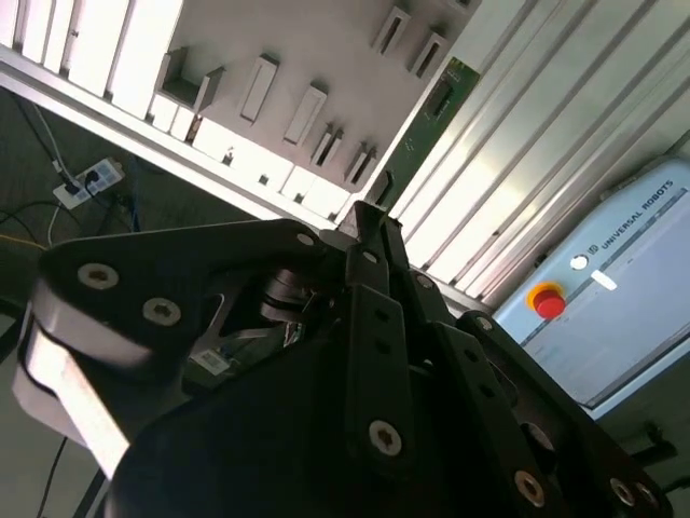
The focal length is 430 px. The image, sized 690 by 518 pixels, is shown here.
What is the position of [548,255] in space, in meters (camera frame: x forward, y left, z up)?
(0.441, -0.213, 0.001)

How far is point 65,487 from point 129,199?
927 mm

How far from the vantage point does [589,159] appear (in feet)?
1.336

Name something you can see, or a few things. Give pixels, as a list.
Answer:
- ram (431, 108)

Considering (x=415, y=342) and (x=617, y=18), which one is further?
(x=617, y=18)

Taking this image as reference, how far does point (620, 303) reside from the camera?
0.454 metres

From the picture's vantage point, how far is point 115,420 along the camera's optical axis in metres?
0.063

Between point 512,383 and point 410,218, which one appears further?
point 410,218

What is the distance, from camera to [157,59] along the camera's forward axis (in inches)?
14.61

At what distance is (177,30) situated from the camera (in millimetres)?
352

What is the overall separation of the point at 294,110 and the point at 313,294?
0.305 metres

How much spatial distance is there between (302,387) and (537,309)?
0.413 metres

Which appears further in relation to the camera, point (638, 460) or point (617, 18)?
point (638, 460)

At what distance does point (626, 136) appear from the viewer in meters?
0.395

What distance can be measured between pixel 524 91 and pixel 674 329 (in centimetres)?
33.0

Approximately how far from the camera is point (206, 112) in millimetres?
387

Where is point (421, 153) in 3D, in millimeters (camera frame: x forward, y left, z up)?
(161, -29, 39)

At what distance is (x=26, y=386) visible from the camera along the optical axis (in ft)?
0.258
